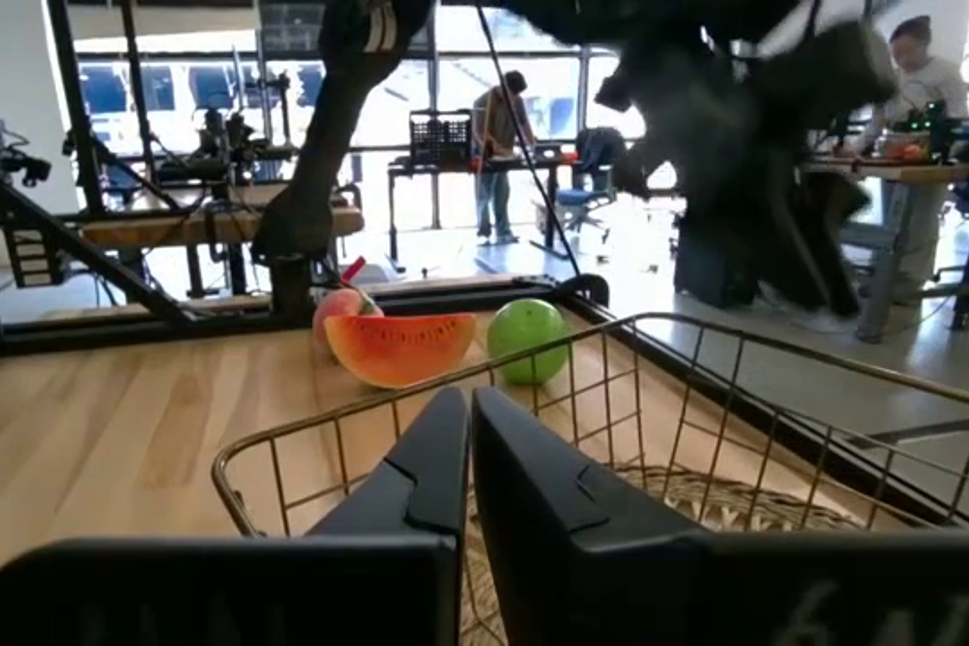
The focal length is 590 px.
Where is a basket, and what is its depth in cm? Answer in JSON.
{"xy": [440, 128], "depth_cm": 431.3}
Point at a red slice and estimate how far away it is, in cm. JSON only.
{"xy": [397, 350], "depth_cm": 55.4}
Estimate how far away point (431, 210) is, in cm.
450.0
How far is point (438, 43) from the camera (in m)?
4.359
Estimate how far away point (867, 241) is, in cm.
325.5
